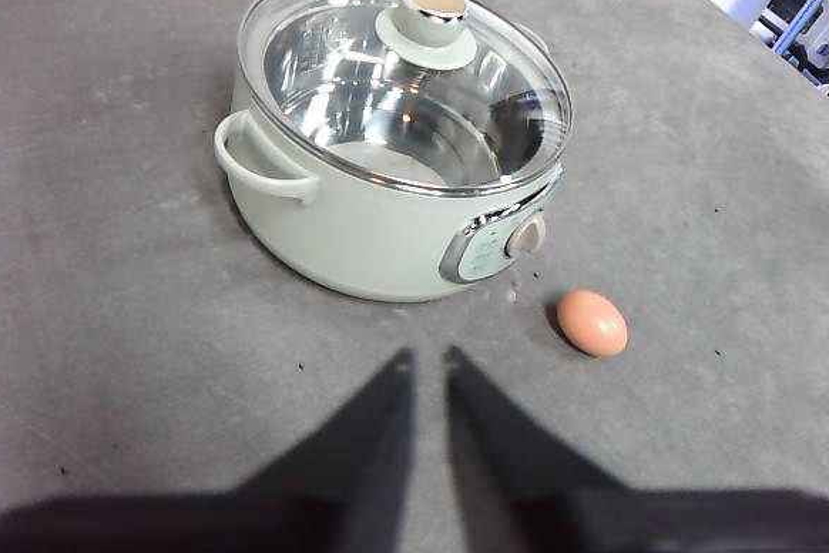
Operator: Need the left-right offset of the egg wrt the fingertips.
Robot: 12.3 centimeters right.
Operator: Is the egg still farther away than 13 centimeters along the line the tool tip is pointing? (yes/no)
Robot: Yes.
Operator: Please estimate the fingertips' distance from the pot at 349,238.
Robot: 28.1 centimeters.
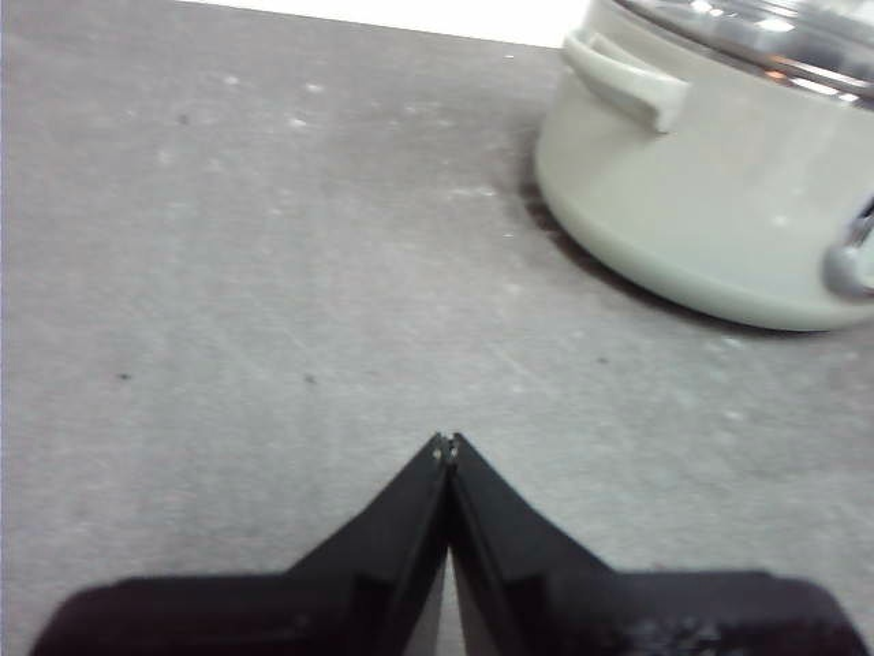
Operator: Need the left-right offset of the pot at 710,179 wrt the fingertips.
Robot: 12.4 centimeters right.
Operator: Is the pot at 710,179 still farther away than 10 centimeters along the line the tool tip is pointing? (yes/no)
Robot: Yes.
